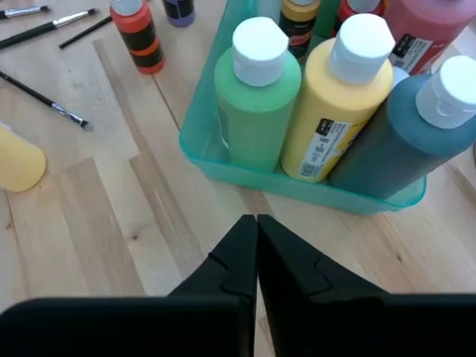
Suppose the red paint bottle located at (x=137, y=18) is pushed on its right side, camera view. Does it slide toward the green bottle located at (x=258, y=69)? No
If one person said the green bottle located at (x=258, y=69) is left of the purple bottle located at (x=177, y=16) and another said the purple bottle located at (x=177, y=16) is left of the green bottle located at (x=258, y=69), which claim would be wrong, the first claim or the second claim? The first claim
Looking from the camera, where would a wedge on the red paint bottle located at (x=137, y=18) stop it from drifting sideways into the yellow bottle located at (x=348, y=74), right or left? Right
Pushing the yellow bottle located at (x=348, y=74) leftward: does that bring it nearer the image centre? Yes
